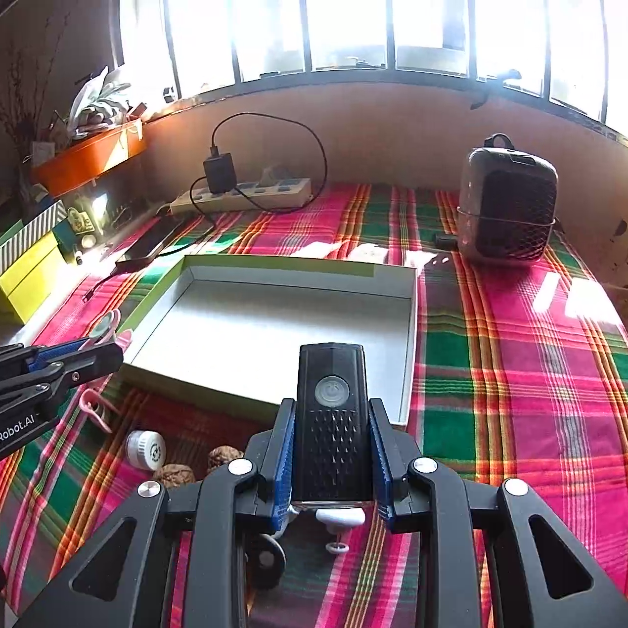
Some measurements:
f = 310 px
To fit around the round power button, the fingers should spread 1.3 cm.
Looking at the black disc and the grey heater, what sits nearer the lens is the black disc.
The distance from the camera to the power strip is 45.0 cm.
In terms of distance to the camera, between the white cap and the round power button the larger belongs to the white cap.
